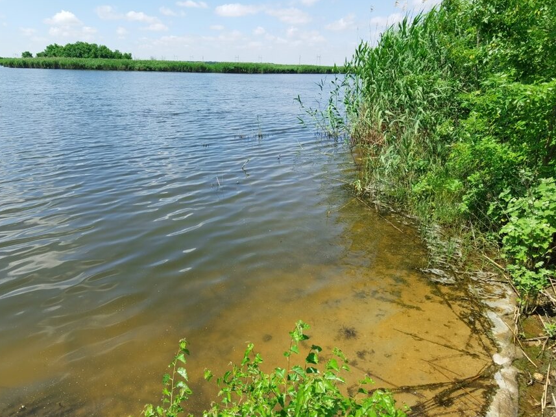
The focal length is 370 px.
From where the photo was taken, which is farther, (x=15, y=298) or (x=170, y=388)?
(x=15, y=298)

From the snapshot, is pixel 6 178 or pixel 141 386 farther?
pixel 6 178

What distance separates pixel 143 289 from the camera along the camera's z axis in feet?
16.5

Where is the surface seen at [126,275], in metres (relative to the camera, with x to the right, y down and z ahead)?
(-2.27, 1.01, 5.28)

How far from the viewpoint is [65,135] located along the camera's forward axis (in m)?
13.5

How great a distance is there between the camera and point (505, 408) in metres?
3.39

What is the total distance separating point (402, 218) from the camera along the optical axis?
7.72 metres

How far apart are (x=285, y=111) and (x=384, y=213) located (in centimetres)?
1674

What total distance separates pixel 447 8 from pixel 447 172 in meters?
3.56

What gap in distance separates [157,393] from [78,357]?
3.54ft

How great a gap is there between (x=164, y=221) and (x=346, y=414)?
5.57m

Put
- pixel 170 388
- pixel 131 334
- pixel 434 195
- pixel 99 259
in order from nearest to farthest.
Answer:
pixel 170 388 < pixel 131 334 < pixel 99 259 < pixel 434 195

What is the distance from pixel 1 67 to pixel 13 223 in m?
87.3

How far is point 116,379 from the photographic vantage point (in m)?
3.57

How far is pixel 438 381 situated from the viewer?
3.70 metres

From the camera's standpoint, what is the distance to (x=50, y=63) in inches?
2599

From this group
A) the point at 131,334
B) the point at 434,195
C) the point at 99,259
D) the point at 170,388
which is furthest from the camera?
the point at 434,195

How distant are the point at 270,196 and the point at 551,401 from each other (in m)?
6.28

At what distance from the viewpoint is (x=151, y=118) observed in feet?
60.5

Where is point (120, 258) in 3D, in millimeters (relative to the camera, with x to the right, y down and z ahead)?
(-2556, 807, 5713)

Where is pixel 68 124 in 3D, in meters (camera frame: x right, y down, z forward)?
(-9.38, -3.74, 15.59)

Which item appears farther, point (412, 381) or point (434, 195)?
point (434, 195)

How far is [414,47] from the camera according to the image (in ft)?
32.2
